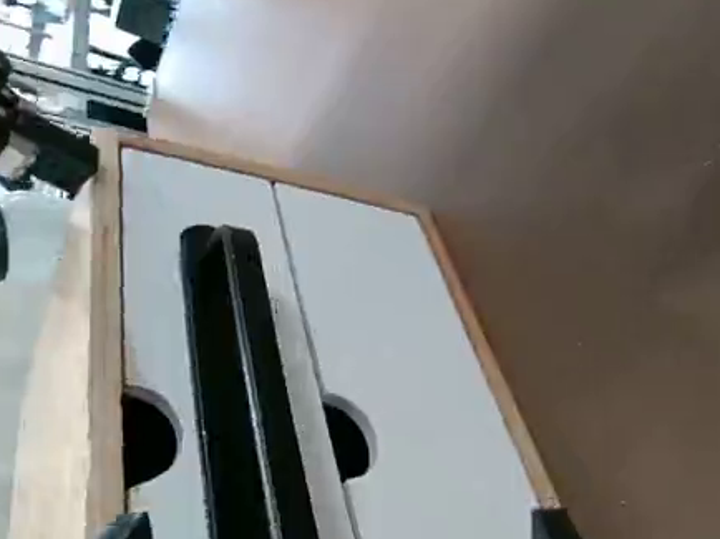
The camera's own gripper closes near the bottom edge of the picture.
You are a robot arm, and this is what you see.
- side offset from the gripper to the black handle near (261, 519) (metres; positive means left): 0.03
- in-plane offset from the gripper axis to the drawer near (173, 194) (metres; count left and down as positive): (0.09, -0.08)
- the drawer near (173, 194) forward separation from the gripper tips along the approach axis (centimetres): 17
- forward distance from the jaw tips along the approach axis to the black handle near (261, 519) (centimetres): 4
